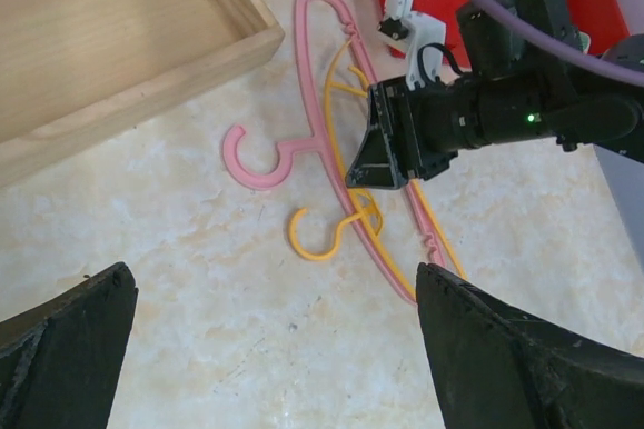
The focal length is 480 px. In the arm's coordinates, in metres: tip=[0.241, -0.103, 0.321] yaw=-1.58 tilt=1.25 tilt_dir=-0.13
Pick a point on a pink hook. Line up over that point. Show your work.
Pink hook: pixel (261, 182)
Where the gripper would land: (145, 351)
Gap right in the image ~ 0.101 m
Gap up in the image ~ 0.176 m
Image right, in the arm's axes = (cos(yaw), sin(yaw)) = (cos(-1.58), sin(-1.58)) = (-0.009, -1.000)
Image up, in the arm's axes = (-sin(yaw), cos(yaw)) = (1.000, -0.009)
Move = gap right * image right + gap up * image up = 0.101 * (-0.009, -1.000) + 0.176 * (1.000, -0.009) = (0.175, -0.103) m
Goal = tip + move = (0.241, -0.103) + (0.175, -0.103) = (0.416, -0.206) m
Length of the move = sqrt(0.175**2 + (-0.103)**2) = 0.203 m
Lined up already (within 0.02 m)? 0.203 >= 0.02, so no
